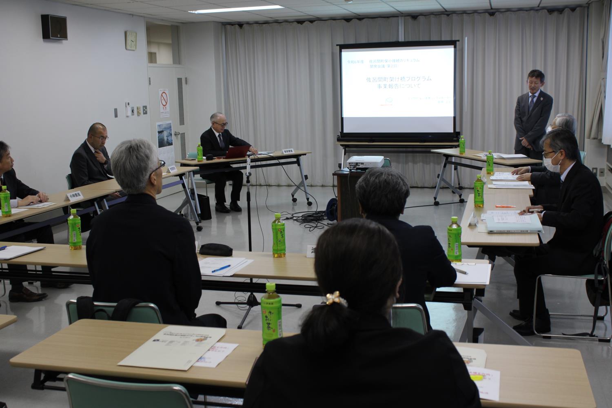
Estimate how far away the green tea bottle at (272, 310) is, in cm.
182.0
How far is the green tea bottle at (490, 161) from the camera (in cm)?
521.5
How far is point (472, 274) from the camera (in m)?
2.617
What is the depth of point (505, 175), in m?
4.965
